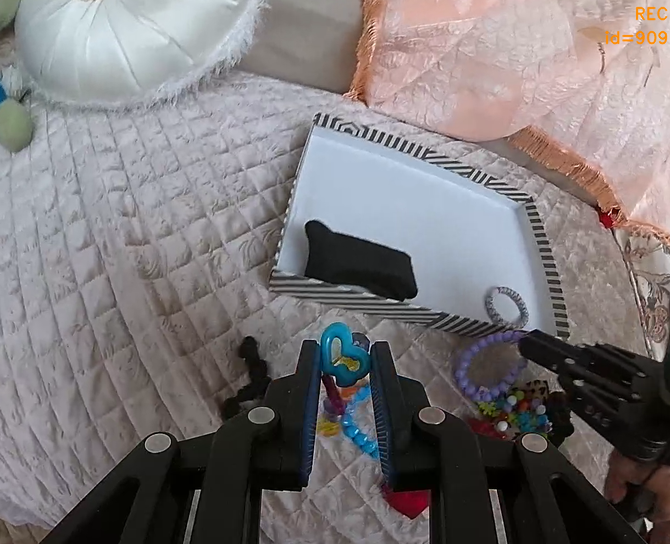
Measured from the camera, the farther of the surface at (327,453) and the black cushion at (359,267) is the black cushion at (359,267).
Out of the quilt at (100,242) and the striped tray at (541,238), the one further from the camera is the striped tray.
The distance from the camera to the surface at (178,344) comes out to 23.4 cm.
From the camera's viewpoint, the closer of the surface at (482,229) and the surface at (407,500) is the surface at (407,500).
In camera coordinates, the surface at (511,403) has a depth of 26.3 cm.
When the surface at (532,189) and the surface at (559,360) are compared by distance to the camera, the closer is the surface at (559,360).
